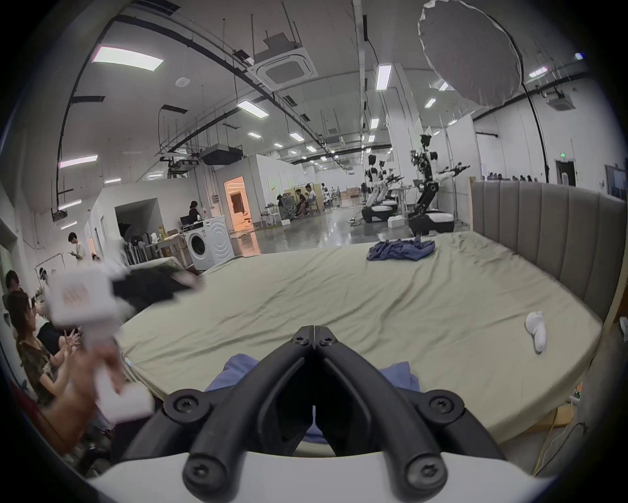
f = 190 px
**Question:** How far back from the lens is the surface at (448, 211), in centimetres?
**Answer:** 317.7 cm, roughly.

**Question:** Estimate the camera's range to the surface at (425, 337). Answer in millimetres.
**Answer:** I'd estimate 373 mm.

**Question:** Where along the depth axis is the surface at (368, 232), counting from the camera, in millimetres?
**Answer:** It's about 3444 mm away.

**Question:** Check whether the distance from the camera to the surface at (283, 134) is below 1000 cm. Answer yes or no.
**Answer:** yes

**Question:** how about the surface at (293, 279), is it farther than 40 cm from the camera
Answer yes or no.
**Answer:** yes

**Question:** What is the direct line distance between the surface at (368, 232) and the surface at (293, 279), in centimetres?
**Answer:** Estimated: 286.5 cm.

